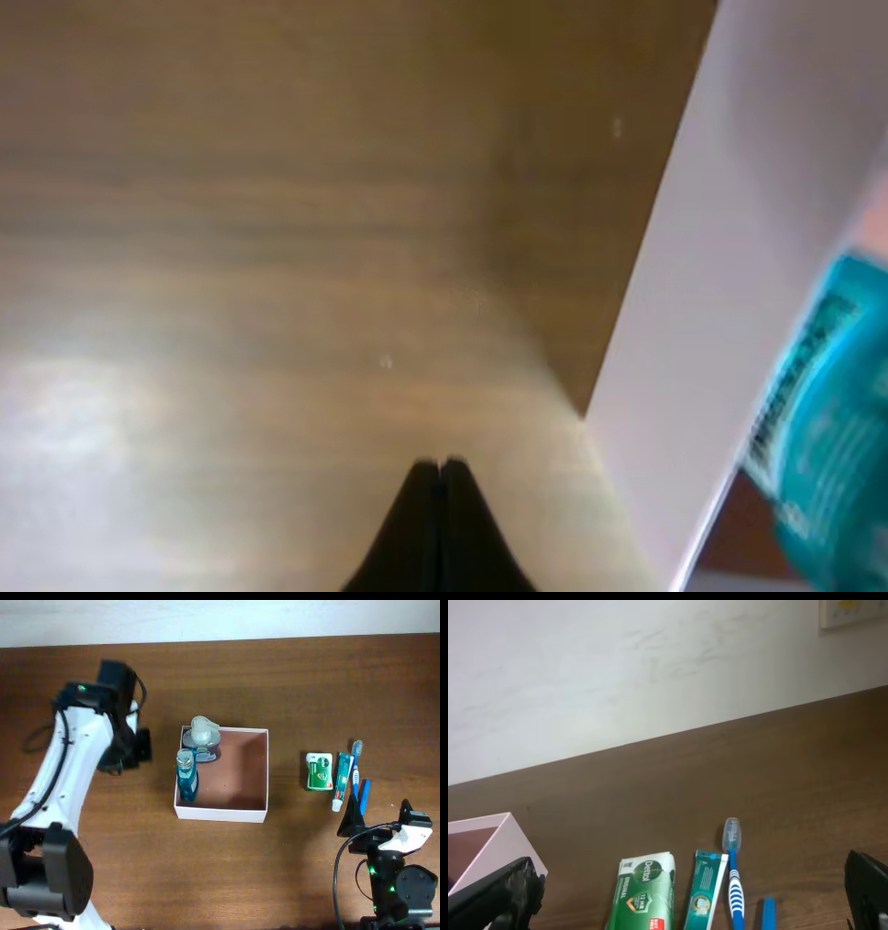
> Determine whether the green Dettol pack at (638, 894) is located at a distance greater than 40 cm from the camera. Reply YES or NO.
NO
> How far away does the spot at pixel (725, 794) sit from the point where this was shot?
40.6 cm
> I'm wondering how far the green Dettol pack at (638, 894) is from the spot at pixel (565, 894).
10.7 cm
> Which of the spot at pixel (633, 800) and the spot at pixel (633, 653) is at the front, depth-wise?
The spot at pixel (633, 800)
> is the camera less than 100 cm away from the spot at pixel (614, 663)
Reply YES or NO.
YES
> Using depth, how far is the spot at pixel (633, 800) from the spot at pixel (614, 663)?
27.2 cm
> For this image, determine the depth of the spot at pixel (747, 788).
40.8 cm
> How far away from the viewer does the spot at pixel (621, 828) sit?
39.5 cm
